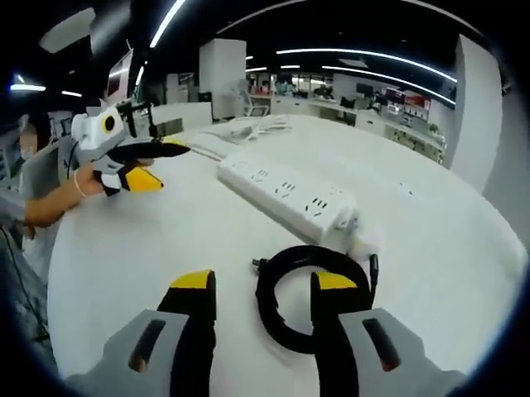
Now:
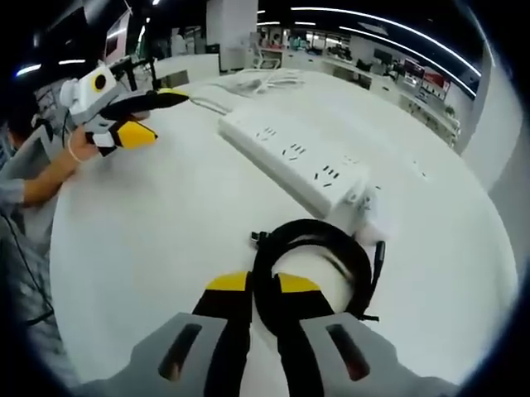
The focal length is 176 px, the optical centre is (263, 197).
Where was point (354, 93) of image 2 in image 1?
[340, 131]
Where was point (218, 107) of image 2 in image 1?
[213, 153]
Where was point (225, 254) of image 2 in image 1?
[227, 281]
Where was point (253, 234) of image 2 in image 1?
[254, 261]
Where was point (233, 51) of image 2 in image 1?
[224, 98]
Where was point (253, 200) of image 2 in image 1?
[251, 234]
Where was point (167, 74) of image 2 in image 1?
[163, 121]
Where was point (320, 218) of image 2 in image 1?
[314, 244]
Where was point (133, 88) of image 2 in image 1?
[132, 132]
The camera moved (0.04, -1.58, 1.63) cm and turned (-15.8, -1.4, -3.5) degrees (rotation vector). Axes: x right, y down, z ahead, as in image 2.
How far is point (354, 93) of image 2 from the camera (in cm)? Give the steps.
In image 1: (340, 131)
Lens distortion: too large to triangulate
Estimated depth ≈ 53.0 cm
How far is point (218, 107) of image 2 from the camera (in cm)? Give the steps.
In image 1: (213, 153)
Lens distortion: too large to triangulate
Estimated depth ≈ 30.9 cm
